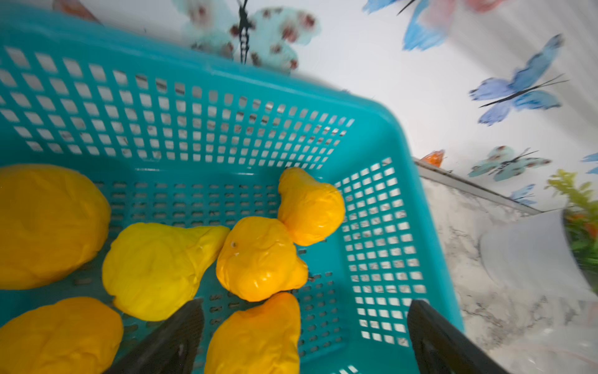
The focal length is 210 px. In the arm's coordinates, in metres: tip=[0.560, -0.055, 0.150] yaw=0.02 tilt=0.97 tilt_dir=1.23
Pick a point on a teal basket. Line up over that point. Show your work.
Teal basket: at (183, 129)
Going straight down, the gripper lands at: (257, 301)
Offset right in the image ≈ -0.072 m
Offset up in the image ≈ 0.119 m
Image right, in the arm's axes = (cos(yaw), sin(yaw)) = (cos(0.02), sin(0.02)) = (1.000, 0.020)
Image up, in the arm's axes = (-sin(yaw), cos(yaw)) = (-0.020, 1.000)
Move = offset right * image right + offset up * image up = -0.072 * (1.000, 0.020) + 0.119 * (-0.020, 1.000) = (-0.074, 0.118) m
Goal = tip + move = (0.560, -0.055) + (-0.074, 0.118) = (0.486, 0.063) m
Distance to move = sqrt((-0.074)^2 + 0.118^2) = 0.139 m
Lined up already (within 0.02 m)? 0.139 >= 0.02, so no
